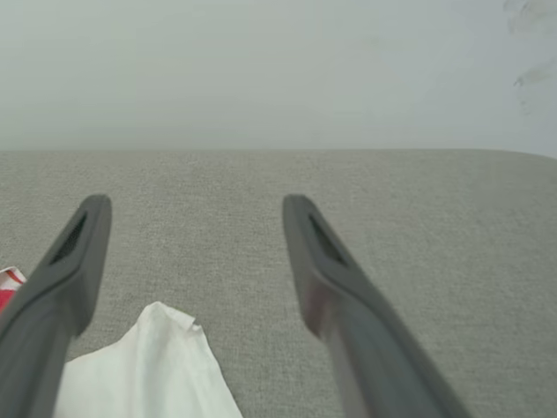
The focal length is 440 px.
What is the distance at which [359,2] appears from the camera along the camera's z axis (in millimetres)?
556

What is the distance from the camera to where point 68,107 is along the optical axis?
605mm

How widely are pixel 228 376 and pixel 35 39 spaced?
54.7 centimetres

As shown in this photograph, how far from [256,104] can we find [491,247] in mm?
374

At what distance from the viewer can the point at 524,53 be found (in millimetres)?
609

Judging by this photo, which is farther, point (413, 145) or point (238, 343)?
point (413, 145)

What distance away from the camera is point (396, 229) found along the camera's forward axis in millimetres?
366

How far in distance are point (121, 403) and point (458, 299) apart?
0.731 feet

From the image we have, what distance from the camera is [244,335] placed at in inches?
10.64

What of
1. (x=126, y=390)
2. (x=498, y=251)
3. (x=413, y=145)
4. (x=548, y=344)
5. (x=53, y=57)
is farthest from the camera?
(x=413, y=145)

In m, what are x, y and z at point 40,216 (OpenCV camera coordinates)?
(-0.210, 0.008, 0.350)

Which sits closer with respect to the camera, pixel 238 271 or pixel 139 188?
pixel 238 271

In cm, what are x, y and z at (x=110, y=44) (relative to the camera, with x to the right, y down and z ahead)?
(-23.2, -23.1, 55.7)

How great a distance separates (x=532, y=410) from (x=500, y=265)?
11.3 cm

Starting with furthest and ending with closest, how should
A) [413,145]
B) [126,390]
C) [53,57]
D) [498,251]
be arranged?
[413,145] > [53,57] > [498,251] > [126,390]

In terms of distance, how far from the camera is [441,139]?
0.676m

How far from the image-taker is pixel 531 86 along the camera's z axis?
2.089 feet

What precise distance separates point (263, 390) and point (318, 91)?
46.6 centimetres

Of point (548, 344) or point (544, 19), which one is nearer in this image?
point (548, 344)

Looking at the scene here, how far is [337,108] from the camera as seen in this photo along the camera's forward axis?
638mm

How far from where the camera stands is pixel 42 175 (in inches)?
16.15

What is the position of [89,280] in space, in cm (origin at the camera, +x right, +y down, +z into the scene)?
(-3.7, 1.4, 8.1)

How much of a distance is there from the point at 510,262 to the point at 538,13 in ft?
1.306
